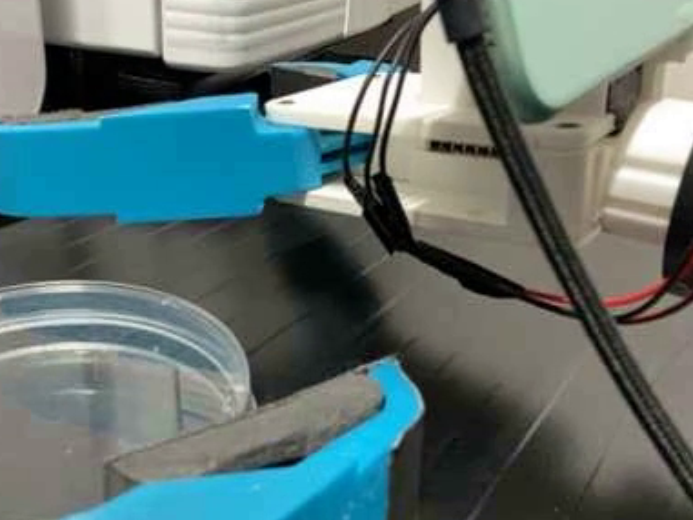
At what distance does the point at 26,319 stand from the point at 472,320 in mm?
124

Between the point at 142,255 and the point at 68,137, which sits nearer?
the point at 68,137

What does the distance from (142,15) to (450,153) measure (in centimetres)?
20.8

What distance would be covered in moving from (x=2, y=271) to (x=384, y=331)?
0.392ft

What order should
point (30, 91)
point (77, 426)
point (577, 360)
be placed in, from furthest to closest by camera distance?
point (30, 91), point (577, 360), point (77, 426)

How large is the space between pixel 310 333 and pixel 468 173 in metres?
0.07

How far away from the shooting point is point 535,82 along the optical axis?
117mm

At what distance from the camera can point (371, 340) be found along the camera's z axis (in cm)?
22.7

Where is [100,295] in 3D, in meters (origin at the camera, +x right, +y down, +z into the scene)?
(-0.062, 0.009, 0.202)

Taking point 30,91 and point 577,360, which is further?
point 30,91

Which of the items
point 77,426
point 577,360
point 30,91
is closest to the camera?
point 77,426

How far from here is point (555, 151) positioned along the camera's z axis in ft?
0.57

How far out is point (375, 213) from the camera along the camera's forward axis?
18.1cm

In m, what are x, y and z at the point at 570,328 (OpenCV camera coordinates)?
(0.064, 0.020, 0.242)

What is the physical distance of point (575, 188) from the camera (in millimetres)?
175

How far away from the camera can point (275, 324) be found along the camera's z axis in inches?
9.08

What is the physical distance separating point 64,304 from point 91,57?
208 millimetres

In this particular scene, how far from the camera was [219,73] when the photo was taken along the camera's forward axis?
1.201ft

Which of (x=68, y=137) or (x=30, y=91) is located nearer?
(x=68, y=137)

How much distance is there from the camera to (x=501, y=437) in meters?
0.19

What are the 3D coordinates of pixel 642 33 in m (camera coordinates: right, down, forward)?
(0.053, -0.041, 0.154)

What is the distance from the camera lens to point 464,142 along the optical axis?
19.3cm
